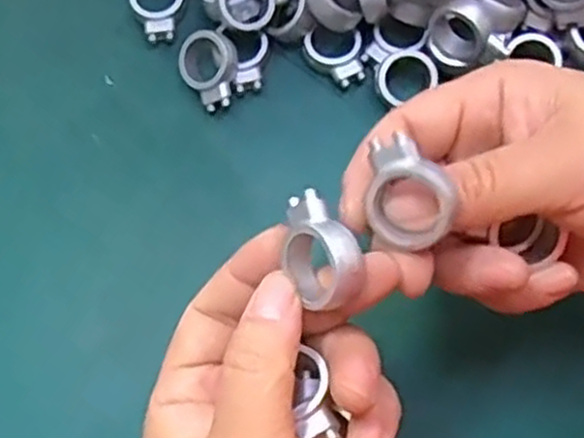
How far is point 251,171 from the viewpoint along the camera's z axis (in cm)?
32.3

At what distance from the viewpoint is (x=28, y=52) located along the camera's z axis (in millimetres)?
341

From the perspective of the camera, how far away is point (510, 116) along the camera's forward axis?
0.24m

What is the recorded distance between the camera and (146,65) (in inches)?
13.45

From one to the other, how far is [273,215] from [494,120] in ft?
0.36

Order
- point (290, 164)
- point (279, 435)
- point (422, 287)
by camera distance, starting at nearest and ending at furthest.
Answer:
point (279, 435) → point (422, 287) → point (290, 164)

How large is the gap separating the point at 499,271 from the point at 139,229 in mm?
154

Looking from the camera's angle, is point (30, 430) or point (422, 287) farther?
point (30, 430)

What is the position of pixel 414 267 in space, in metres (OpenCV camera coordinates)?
(0.036, 0.014, 0.223)

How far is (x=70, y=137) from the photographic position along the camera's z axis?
32.8 centimetres

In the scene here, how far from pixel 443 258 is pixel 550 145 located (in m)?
0.05

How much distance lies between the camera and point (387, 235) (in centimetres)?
22.4

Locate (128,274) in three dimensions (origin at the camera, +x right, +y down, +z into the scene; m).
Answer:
(-0.069, 0.023, 0.311)

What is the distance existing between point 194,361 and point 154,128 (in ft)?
0.43

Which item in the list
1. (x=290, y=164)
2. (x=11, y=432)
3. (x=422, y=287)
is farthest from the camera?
(x=290, y=164)

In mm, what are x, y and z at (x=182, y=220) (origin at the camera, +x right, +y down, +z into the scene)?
(-46, 1, 314)

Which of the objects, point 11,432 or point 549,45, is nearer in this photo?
point 11,432

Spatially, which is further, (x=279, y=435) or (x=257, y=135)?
(x=257, y=135)

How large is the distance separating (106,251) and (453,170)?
0.16 m

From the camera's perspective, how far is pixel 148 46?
1.129 feet

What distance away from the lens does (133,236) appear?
31.4 centimetres

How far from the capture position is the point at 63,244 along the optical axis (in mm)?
314

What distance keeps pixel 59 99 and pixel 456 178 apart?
0.19 m
